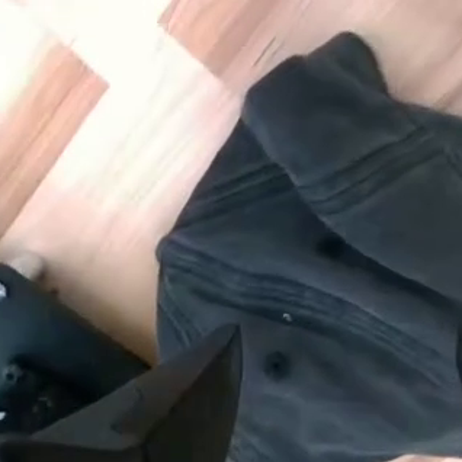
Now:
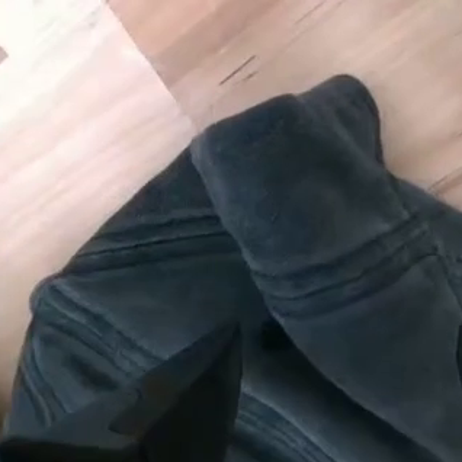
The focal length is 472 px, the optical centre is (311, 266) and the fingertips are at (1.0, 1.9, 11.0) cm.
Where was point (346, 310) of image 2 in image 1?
[369, 200]
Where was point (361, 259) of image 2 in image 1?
[372, 163]
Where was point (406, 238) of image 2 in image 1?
[413, 145]
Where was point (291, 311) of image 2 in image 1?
[330, 209]
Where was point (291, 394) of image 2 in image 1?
[352, 284]
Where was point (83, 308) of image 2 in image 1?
[192, 250]
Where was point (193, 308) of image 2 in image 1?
[268, 234]
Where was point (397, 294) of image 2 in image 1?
[411, 184]
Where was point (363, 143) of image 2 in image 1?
[366, 80]
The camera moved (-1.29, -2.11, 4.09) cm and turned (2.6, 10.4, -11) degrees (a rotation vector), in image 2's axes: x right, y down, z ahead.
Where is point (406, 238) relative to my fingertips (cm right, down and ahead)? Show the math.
Same point in image 1: (413, 145)
Lens distortion: small
With the camera's turn undone = (413, 145) rotated by (-2.6, -10.4, 11) degrees = (344, 183)
Disparity in x = 344 − 406 = -62 px
Pixels from centre = 344 − 311 = 33 px
Depth = (focal length × move right − pixels from centre × move ahead) / disparity = (472 × (-1.29) − 33 × 4.09) / (-62) = (-608.88 − 134.97) / (-62) = -743.85 / (-62) = 12.0 cm
Right of the camera = (x − centre x) × depth / focal length = (406 − 311) × 12.0 / 472 = 2.4 cm
Down from the camera = (y − centre y) × depth / focal length = (238 − 266) × 12.0 / 472 = -0.7 cm
Offset = (right, down, depth) − fingertips = (2.4, -0.7, 12.0) − (1.0, 1.9, 11.0) = (1.4, -2.6, 1.0) cm
Would the fingertips close on that exact spot? no
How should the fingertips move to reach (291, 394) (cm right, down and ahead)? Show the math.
Same point in image 1: (352, 284)
Lens distortion: small
With the camera's turn undone = (352, 284) rotated by (-2.6, -10.4, 11) degrees = (260, 305)
Disparity in y = 305 − 394 = -89 px
Pixels from centre = 305 − 266 = 39 px
Depth = (focal length × move down − pixels from centre × move ahead) / disparity = (472 × (-2.11) − 39 × 4.09) / (-89) = (-995.92 − 159.51) / (-89) = -1155.43 / (-89) = 13.0 cm
Right of the camera = (x − centre x) × depth / focal length = (291 − 311) × 13.0 / 472 = -0.6 cm
Down from the camera = (y − centre y) × depth / focal length = (394 − 266) × 13.0 / 472 = 3.5 cm
Offset = (right, down, depth) − fingertips = (-0.6, 3.5, 13.0) − (1.0, 1.9, 11.0) = (-1.6, 1.6, 2.0) cm
Would the fingertips close on that exact spot? no
